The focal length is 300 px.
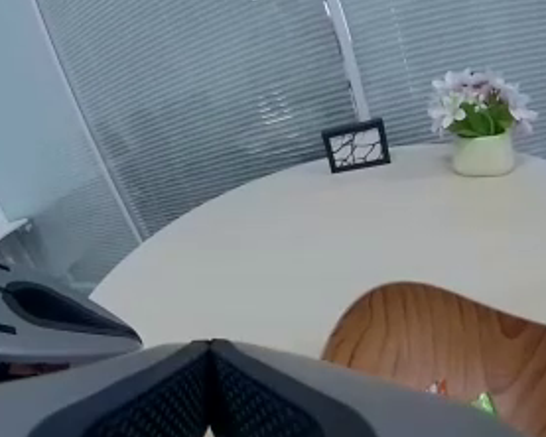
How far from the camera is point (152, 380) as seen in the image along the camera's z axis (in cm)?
7.5

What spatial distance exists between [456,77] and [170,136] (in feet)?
3.101

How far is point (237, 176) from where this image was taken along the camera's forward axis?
3.632 ft

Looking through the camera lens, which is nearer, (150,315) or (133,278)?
(150,315)

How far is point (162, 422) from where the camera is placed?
75 mm

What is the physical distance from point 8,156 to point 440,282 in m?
1.960

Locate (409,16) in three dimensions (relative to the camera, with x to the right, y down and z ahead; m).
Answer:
(0.424, -0.584, 0.755)

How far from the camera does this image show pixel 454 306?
0.244 metres

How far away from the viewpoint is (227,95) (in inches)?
38.02

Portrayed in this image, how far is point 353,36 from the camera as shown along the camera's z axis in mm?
813

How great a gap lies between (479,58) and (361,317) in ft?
3.128

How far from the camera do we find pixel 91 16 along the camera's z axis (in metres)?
0.870

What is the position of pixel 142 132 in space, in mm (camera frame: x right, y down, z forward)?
(-517, -345, 1085)

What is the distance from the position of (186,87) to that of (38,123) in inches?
33.24

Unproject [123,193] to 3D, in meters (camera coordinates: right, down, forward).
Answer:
(-0.685, -0.109, 1.249)

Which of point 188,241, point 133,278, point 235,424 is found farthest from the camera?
point 188,241

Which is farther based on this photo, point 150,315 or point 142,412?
point 150,315

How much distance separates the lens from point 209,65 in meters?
0.925

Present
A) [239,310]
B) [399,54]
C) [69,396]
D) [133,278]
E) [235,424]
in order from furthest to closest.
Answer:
1. [399,54]
2. [133,278]
3. [239,310]
4. [235,424]
5. [69,396]

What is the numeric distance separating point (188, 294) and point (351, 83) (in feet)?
2.559

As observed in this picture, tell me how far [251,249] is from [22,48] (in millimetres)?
1432

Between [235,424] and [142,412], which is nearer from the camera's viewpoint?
[142,412]

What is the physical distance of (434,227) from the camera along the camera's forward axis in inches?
17.92
